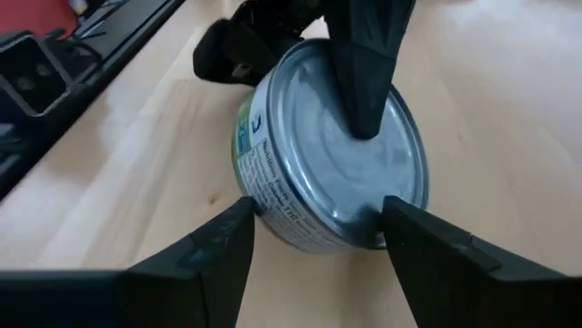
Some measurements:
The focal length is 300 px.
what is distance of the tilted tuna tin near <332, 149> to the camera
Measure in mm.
111 millimetres
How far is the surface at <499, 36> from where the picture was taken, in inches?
10.8 inches
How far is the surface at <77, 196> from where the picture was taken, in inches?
6.4 inches
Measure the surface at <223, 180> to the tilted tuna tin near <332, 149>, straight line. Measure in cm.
7.9 centimetres
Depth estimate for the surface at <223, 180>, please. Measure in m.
0.167 metres
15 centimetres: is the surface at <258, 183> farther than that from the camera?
no
